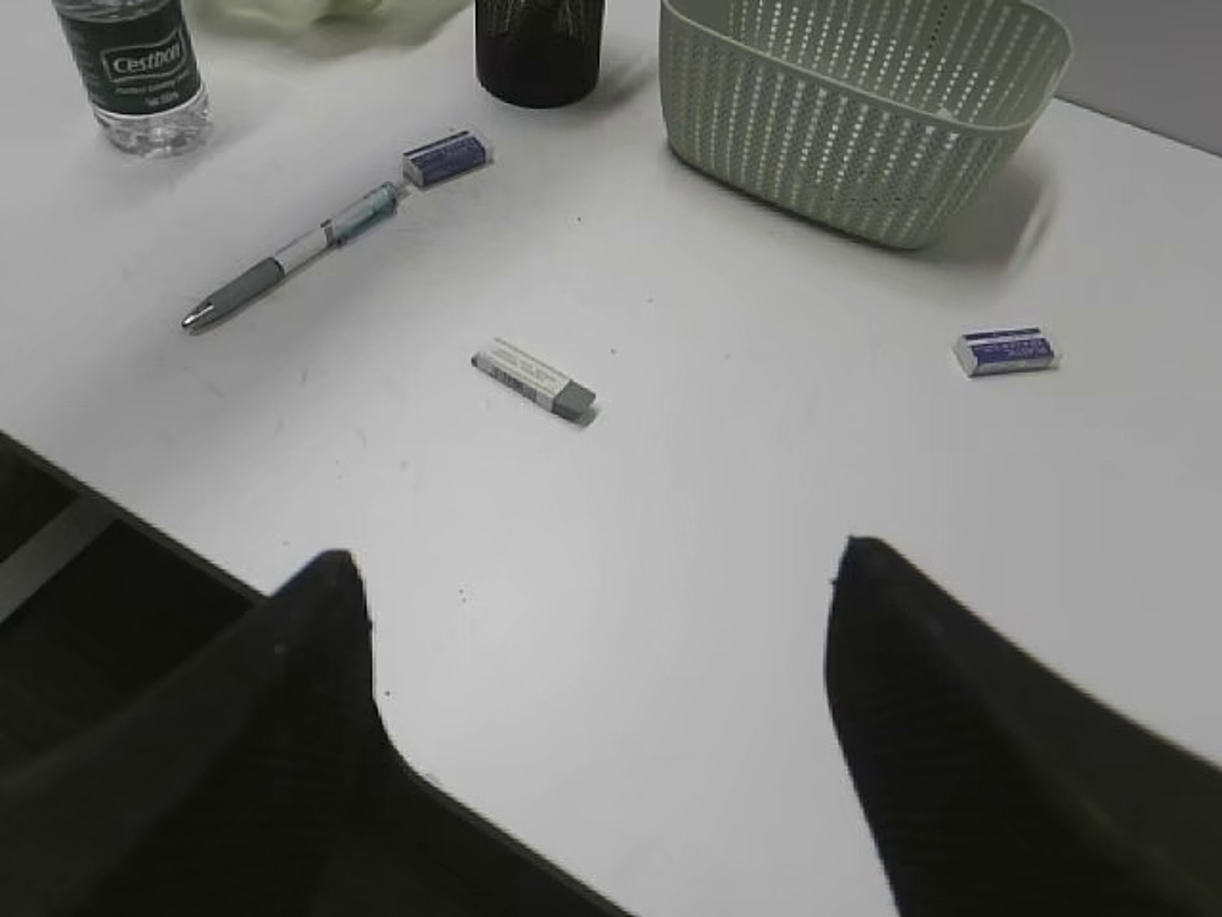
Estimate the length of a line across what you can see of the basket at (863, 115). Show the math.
Actual size: about 19.0 cm
Edges: (667, 124), (1033, 124)
Apparent size = 1033 - 667 = 366 px
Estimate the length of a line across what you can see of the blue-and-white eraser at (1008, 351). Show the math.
Actual size: about 4.8 cm
Edges: (958, 357), (1054, 346)
Apparent size = sqrt((1054 - 958)^2 + (357 - 346)^2) = 97 px
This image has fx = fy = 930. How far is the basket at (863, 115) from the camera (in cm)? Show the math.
Distance = focal length * actual size / apparent size = 930 * 19.0 / 366 = 48.3 cm
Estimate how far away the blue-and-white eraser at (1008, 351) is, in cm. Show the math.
Distance = focal length * actual size / apparent size = 930 * 4.8 / 97 = 46.0 cm
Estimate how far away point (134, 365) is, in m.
0.427
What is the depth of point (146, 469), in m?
0.394
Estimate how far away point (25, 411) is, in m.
0.408
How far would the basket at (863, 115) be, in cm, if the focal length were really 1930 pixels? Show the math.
Distance = focal length * actual size / apparent size = 1930 * 19.0 / 366 = 100.2 cm
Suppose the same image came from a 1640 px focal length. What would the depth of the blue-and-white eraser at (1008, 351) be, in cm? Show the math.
Distance = focal length * actual size / apparent size = 1640 * 4.8 / 97 = 81.2 cm
